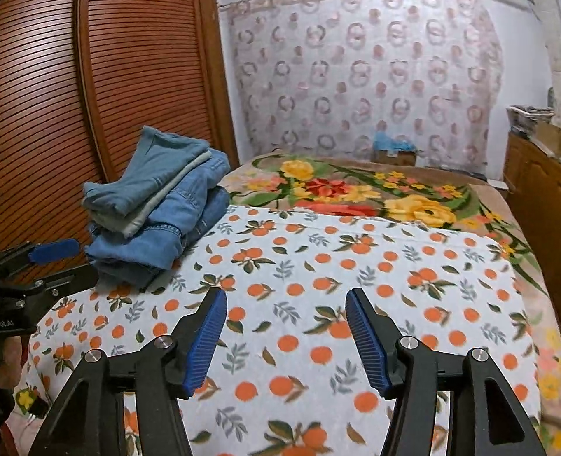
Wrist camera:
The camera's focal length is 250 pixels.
For my depth test, please say which of the spot at pixel (451, 73) and the spot at pixel (338, 415) is the farther object.
spot at pixel (451, 73)
The spot at pixel (170, 322) vs the spot at pixel (65, 156), which is nearer the lens?
spot at pixel (170, 322)
What's the front-to-back distance from the spot at pixel (170, 172) to the spot at pixel (443, 68), relative to the camera? In mm, please.
974
Could you estimate how far the spot at pixel (153, 349) is from the camera? In mm, please.
72
distance the spot at pixel (153, 349) and the spot at pixel (65, 156)
In mm, please.
912
Could you tell me how far apart the spot at pixel (170, 172) and the spot at pixel (338, 415) really are? In mm, please.
414
